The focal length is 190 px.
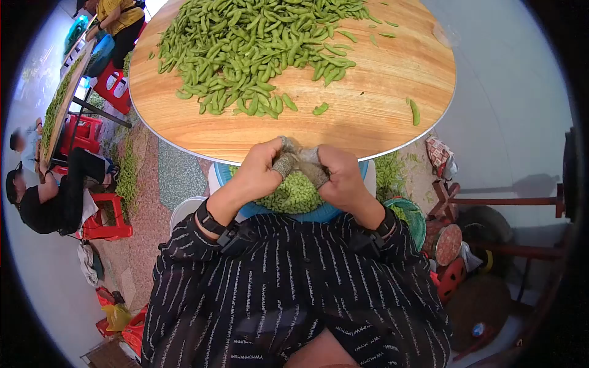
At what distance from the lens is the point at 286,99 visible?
0.327 m

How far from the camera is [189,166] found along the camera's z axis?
110.3 cm

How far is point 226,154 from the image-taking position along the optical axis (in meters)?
0.328

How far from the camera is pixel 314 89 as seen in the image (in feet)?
1.097

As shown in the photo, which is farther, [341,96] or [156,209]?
[156,209]

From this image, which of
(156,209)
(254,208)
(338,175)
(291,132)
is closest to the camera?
(338,175)

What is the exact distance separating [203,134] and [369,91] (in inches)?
13.43

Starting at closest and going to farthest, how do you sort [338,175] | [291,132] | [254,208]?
[338,175], [291,132], [254,208]

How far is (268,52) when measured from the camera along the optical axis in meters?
0.311

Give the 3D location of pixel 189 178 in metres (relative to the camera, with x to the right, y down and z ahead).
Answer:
(-0.663, 0.013, 1.094)

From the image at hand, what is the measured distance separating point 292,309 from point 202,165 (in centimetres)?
110.7

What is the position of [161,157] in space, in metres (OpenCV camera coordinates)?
(-0.938, -0.138, 1.115)

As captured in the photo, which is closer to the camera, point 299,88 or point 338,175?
point 338,175

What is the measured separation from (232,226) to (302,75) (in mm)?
306

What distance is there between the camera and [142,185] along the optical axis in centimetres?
109.7

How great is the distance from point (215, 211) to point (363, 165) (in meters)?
0.373

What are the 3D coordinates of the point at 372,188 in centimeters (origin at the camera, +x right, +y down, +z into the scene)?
(24.9, 3.7, 54.1)

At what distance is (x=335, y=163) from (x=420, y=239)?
760 millimetres

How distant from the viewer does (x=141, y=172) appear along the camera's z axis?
1110 millimetres

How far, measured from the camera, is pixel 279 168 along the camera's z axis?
9.47 inches

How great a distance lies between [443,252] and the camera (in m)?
0.721

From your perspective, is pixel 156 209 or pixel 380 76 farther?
pixel 156 209

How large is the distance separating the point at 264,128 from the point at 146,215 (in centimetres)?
133.2
